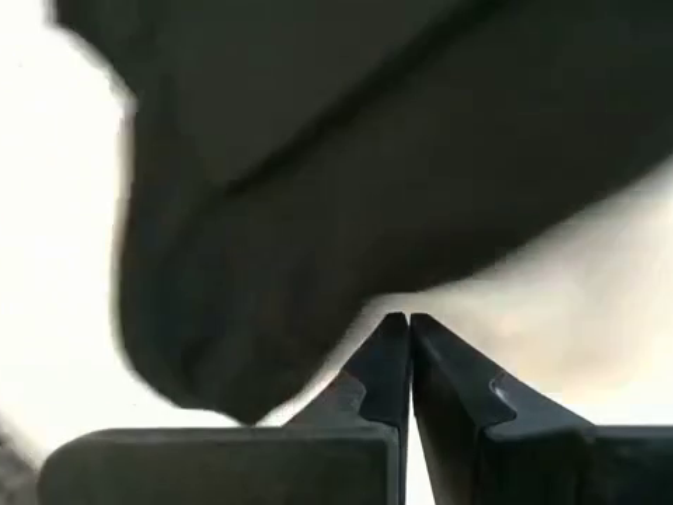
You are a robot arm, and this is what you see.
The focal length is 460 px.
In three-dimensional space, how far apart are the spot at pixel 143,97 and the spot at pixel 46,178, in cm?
Approx. 6.0 cm
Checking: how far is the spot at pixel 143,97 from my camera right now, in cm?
Approx. 16.6 cm
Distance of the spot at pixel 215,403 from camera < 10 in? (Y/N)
Y
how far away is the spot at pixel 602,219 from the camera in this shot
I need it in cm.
Approx. 11.1 cm
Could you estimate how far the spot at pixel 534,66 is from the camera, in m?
Approx. 0.112 m
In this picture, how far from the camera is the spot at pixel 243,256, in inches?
Approx. 6.1 in
